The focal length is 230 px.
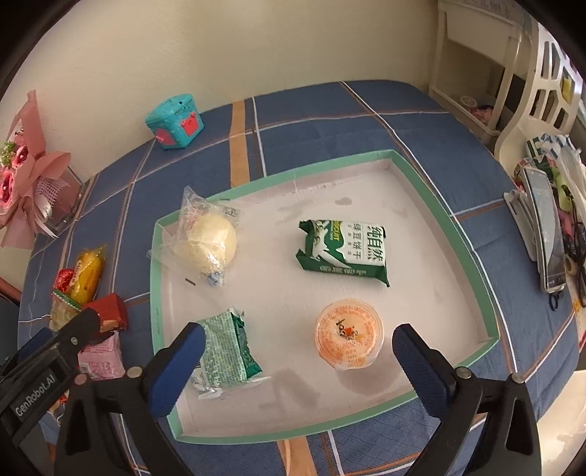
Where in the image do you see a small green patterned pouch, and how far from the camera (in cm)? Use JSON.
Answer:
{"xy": [225, 348], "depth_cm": 15.6}

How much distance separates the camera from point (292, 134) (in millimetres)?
299

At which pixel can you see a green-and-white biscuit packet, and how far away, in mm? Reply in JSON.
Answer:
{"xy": [342, 251], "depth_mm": 179}

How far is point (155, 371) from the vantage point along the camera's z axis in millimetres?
63

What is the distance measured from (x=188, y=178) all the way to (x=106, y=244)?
0.178 meters

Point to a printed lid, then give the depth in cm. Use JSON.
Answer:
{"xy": [348, 335], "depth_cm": 14.2}

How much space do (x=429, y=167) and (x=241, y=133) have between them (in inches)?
11.35

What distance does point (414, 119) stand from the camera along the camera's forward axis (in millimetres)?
301

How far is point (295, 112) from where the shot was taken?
0.331 m

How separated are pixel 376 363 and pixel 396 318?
43 millimetres

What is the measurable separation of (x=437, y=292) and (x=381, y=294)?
2.23 inches

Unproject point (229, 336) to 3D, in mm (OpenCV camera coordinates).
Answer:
(-52, 60, 160)

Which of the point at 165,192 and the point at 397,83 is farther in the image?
the point at 397,83

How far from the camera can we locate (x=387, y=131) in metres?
0.285

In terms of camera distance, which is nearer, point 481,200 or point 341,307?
point 341,307

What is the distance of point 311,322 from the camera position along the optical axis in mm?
185

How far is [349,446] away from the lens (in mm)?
133

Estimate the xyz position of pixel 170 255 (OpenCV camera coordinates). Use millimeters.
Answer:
(-115, -2, 183)

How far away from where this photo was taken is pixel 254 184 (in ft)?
0.745

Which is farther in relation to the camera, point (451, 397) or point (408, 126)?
point (408, 126)
